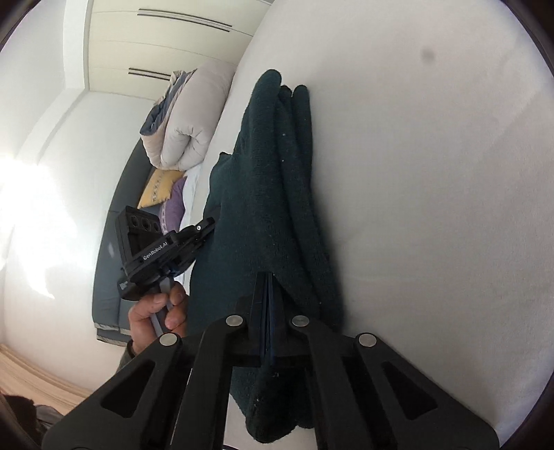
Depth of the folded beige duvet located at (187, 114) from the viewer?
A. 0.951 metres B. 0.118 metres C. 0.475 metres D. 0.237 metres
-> A
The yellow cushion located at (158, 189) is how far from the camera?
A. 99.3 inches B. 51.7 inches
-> B
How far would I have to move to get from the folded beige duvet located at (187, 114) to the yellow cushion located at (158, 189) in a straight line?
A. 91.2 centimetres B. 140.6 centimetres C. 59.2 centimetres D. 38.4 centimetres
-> C
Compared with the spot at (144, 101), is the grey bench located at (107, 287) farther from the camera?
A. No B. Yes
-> A
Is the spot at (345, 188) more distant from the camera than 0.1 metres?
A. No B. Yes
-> B
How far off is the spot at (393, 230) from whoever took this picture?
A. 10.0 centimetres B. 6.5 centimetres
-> A
